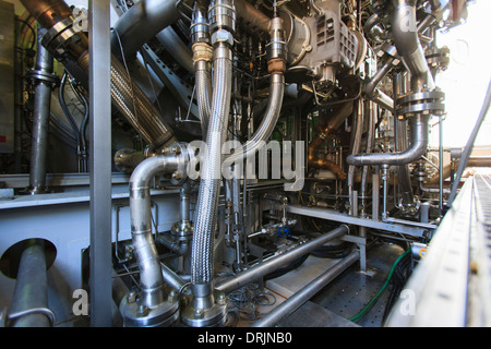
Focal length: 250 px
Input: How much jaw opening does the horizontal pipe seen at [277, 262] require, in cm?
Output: 5.1 cm
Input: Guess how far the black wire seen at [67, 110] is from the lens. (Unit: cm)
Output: 158.5 cm
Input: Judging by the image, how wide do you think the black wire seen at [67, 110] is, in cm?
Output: 3.5 cm
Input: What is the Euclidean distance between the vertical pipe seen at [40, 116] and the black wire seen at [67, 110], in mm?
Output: 317 mm
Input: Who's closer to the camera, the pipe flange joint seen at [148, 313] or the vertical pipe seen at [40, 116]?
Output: the pipe flange joint
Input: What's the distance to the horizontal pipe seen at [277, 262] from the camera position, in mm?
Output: 1327 mm
